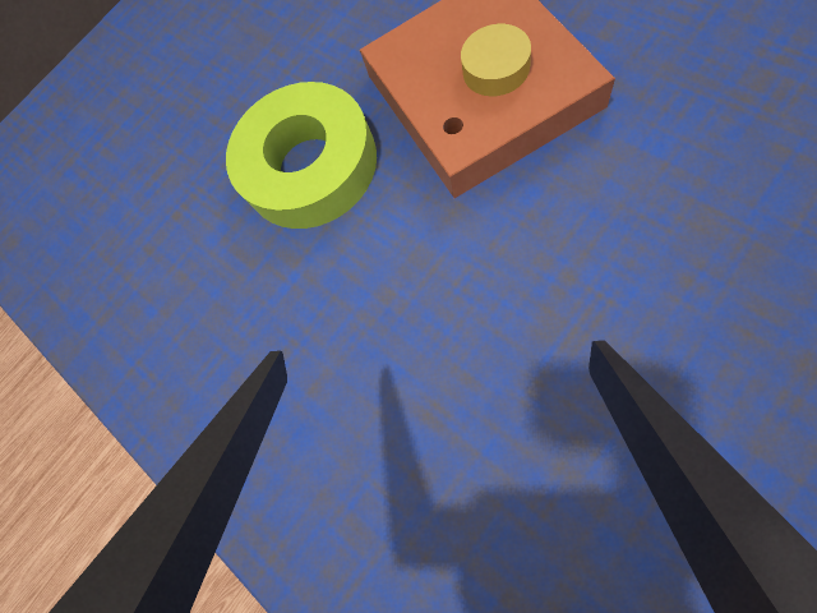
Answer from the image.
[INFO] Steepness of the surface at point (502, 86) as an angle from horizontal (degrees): 90
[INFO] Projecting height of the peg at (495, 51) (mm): 10
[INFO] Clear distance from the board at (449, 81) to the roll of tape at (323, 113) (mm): 16
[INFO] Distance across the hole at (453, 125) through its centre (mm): 9
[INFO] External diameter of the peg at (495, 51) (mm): 30
